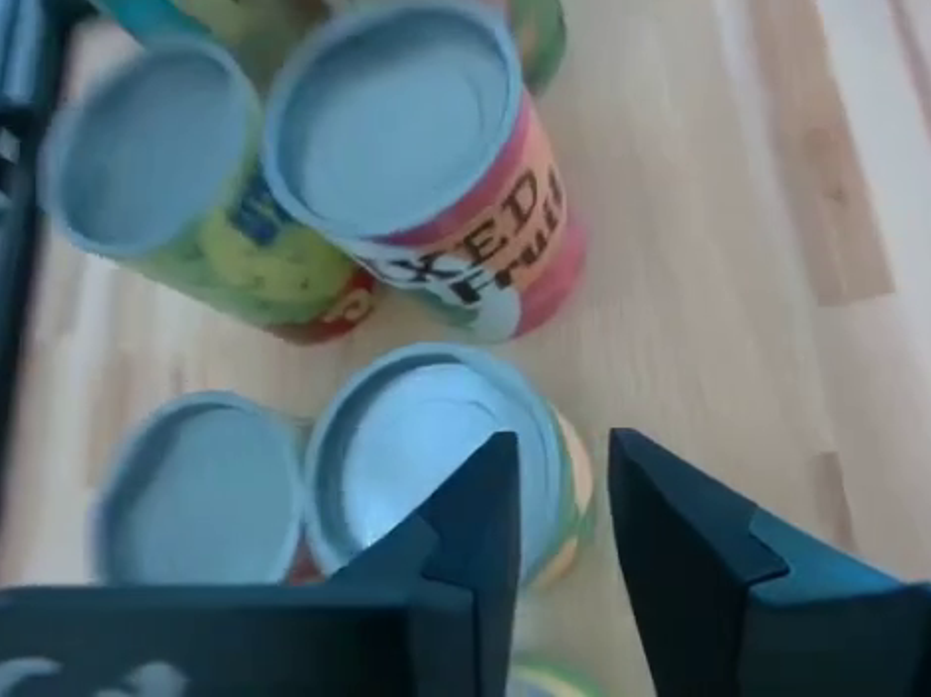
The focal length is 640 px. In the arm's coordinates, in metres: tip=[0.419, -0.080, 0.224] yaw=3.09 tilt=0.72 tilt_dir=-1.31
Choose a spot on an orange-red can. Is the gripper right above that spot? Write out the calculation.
Orange-red can: pixel (426, 163)
Going straight down, the gripper lands at: (645, 529)
Offset right in the picture ≈ -0.028 m
Offset up in the picture ≈ 0.067 m
Picture right, in the arm's axes = (cos(yaw), sin(yaw)) = (cos(3.09), sin(3.09)) = (-0.999, 0.052)
Picture up, in the arm's axes = (-sin(yaw), cos(yaw)) = (-0.052, -0.999)
Move = offset right × picture right + offset up × picture up = -0.028 × (-0.999, 0.052) + 0.067 × (-0.052, -0.999) = (0.024, -0.068) m
Goal = tip + move = (0.419, -0.080) + (0.024, -0.068) = (0.443, -0.148) m
Distance to move = √(0.024² + (-0.068)²) = 0.072 m
Lined up (within 0.02 m)? 0.072 ≥ 0.02, so no
